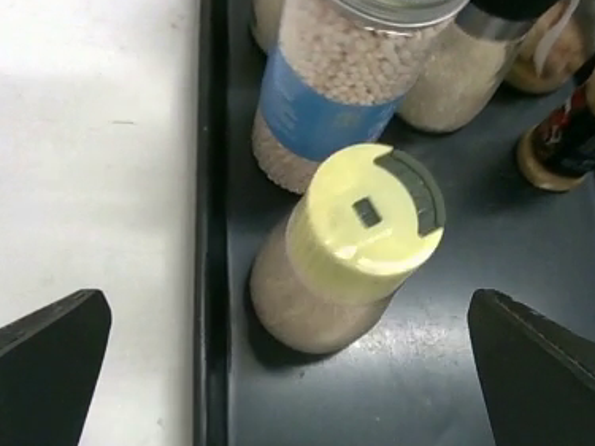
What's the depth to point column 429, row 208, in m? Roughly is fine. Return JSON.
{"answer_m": 0.20}

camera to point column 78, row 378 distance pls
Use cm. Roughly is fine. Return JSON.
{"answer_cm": 13}

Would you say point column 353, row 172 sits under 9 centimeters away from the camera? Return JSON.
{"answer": false}

